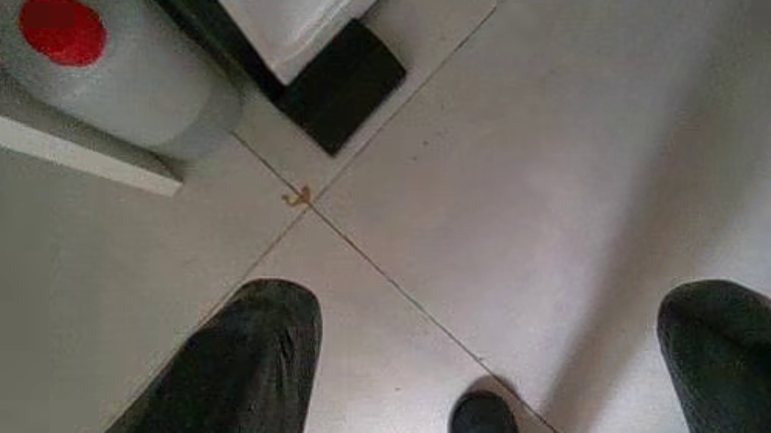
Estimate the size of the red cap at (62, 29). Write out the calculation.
True size ~ 3.6 cm
Endpoints: (47, 57), (78, 2)
Size in the image = sqrt((78 - 47)**2 + (57 - 2)**2) = 63 px
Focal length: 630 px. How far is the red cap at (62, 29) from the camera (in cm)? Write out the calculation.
Depth = focal length * true size / size in the image = 630 * 3.6 / 63 = 36.0 cm
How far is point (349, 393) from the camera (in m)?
0.617
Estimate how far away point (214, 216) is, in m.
0.609
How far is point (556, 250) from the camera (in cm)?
62.0
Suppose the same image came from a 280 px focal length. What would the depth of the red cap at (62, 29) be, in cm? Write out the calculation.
Depth = focal length * true size / size in the image = 280 * 3.6 / 63 = 16.0 cm
